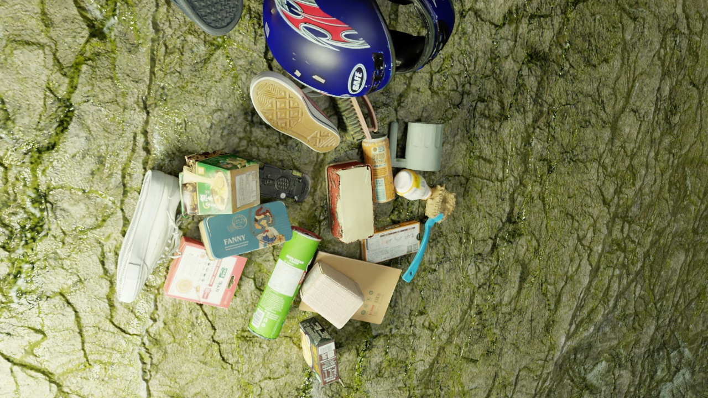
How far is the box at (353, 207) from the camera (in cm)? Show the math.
Edge pixels: (347, 161), (353, 242)
True size across the line of sight ≈ 17.5 cm
Apparent size = sqrt((353 - 347)^2 + (242 - 161)^2) = 81 px
Focal length ≈ 510 px
Depth = focal length * true size / apparent size = 510 * 17.5 / 81 = 110.2 cm
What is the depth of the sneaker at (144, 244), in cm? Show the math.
Edge pixels: (168, 174), (126, 302)
True size across the line of sight ≈ 24.6 cm
Apparent size = sqrt((168 - 126)^2 + (302 - 174)^2) = 135 px
Depth = focal length * true size / apparent size = 510 * 24.6 / 135 = 92.9 cm
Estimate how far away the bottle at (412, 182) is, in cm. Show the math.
Edge pixels: (394, 187), (429, 187)
True size across the line of sight ≈ 8.1 cm
Apparent size = 429 - 394 = 35 px
Depth = focal length * true size / apparent size = 510 * 8.1 / 35 = 118.0 cm
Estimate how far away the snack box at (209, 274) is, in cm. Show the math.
Edge pixels: (171, 263), (237, 286)
True size across the line of sight ≈ 13.8 cm
Apparent size = sqrt((237 - 171)^2 + (286 - 263)^2) = 70 px
Depth = focal length * true size / apparent size = 510 * 13.8 / 70 = 100.5 cm
